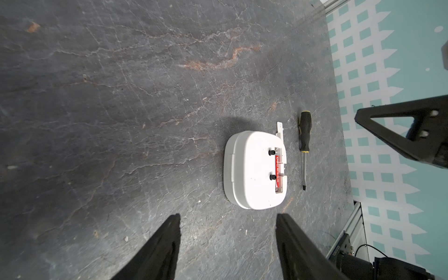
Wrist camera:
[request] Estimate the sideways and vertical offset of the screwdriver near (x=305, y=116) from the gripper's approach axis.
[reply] Right by 6.6 inches; down by 1.0 inches.
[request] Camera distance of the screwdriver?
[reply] 12.9 inches.
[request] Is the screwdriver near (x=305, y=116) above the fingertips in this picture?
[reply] Yes.
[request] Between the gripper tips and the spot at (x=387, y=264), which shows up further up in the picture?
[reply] The gripper tips.
